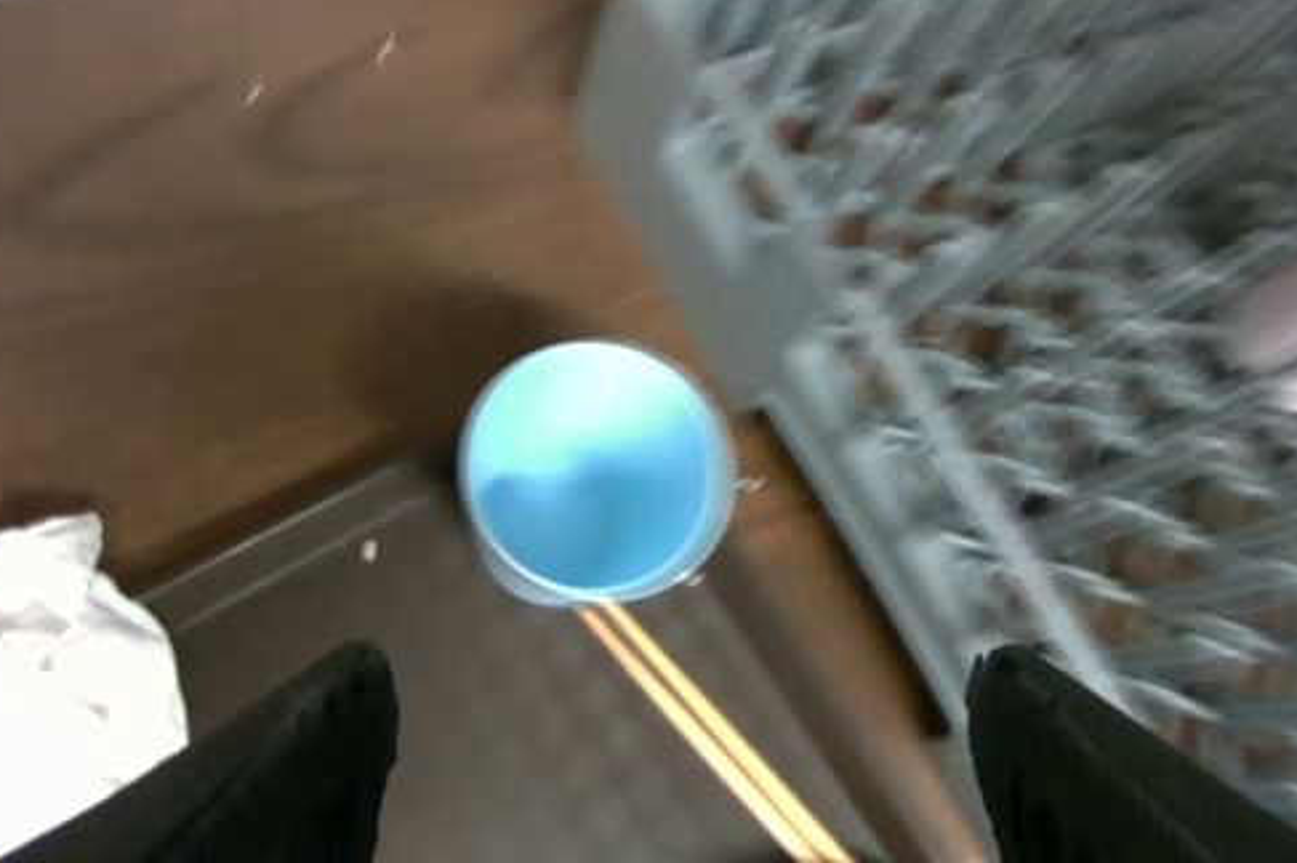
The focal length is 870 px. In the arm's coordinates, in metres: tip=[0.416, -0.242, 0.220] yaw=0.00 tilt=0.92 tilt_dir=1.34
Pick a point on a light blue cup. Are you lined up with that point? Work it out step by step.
Light blue cup: at (597, 464)
Going straight down, the gripper lands at: (493, 749)
Gap right in the image ≈ 0.022 m
Gap up in the image ≈ 0.090 m
Image right, in the arm's axes = (cos(yaw), sin(yaw)) = (cos(0.00), sin(0.00)) = (1.000, 0.000)
Image up, in the arm's axes = (-sin(yaw), cos(yaw)) = (0.000, 1.000)
Move = gap right × image right + gap up × image up = 0.022 × (1.000, 0.000) + 0.090 × (0.000, 1.000) = (0.022, 0.090) m
Goal = tip + move = (0.416, -0.242) + (0.022, 0.090) = (0.438, -0.152) m
Distance to move = √(0.022² + 0.090²) = 0.093 m
Lined up (within 0.02 m)? 0.093 ≥ 0.02, so no
